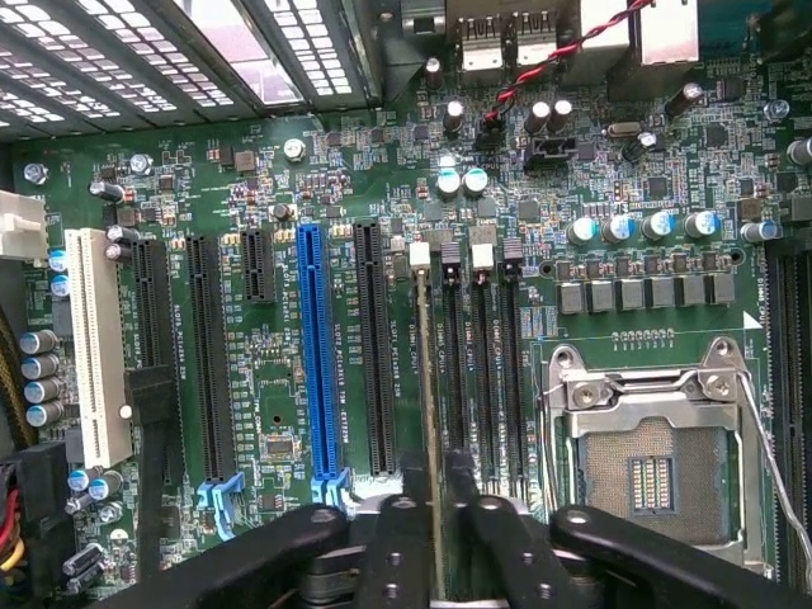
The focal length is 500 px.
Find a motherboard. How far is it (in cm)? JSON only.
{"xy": [348, 292], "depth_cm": 18.4}
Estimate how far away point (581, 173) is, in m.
0.179
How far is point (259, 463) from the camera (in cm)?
18.9
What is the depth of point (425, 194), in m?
0.181
